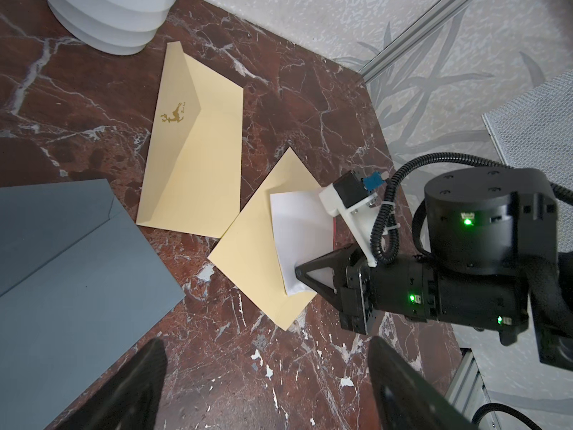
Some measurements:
[request] If the two were slid sideways, each keeping its distance from the camera, until they overlapped in the picture, which of the cream envelope located at column 191, row 184 or the grey envelope located at column 50, row 284 would be on top?
[reply] The grey envelope.
[request] Would a rightward swipe starting at the cream envelope located at column 191, row 184, as seen by the camera, head toward the grey envelope located at column 50, row 284?
[reply] No.
[request] Suppose a person claims the grey envelope located at column 50, row 284 is closer to the lens than the cream envelope located at column 191, row 184. Is that person wrong or right?
[reply] Right.
[request] A person stands across from the camera looking straight at it. To that person, is the grey envelope located at column 50, row 284 on the right or left side of the cream envelope located at column 191, row 184?
[reply] Right.
